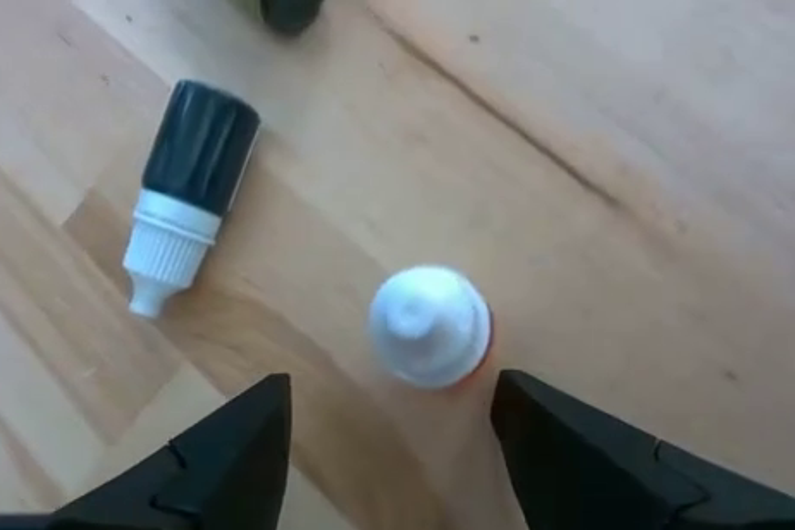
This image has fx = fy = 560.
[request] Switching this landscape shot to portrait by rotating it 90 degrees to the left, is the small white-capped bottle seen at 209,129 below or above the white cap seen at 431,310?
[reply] below
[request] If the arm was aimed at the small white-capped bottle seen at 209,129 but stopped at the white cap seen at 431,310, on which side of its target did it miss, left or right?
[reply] right
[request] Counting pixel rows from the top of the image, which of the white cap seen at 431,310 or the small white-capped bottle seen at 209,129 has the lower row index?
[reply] the small white-capped bottle
